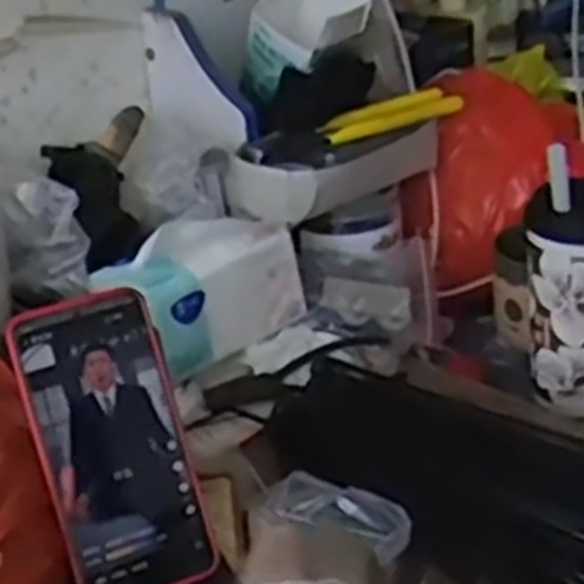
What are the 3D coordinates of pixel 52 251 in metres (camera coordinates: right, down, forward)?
(-0.185, -0.031, 0.831)

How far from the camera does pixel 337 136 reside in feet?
3.11

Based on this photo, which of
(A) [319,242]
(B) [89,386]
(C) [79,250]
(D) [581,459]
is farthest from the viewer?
(A) [319,242]

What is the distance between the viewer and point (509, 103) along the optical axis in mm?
1014

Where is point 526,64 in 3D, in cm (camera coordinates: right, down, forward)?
(24.8, -24.1, 114.3)

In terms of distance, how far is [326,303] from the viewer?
0.88m

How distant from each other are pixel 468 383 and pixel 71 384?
0.37 meters

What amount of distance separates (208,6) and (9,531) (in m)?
0.61

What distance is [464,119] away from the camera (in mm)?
982

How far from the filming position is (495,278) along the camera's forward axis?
0.97 metres

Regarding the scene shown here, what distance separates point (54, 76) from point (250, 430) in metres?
0.36

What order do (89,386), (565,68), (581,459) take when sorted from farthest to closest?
(565,68), (581,459), (89,386)

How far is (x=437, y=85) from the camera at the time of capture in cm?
98.5

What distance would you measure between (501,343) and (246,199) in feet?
0.87

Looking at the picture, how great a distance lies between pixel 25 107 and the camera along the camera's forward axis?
36.41 inches

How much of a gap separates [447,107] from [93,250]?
0.34 metres

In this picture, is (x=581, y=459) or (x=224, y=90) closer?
(x=581, y=459)

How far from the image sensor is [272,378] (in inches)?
33.31

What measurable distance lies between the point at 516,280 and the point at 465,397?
146mm

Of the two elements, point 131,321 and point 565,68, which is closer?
point 131,321

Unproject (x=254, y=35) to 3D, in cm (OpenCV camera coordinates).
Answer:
(-3.6, -24.4, 102.2)

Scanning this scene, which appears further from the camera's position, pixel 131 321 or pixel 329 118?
pixel 329 118

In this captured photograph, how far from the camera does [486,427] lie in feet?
2.44
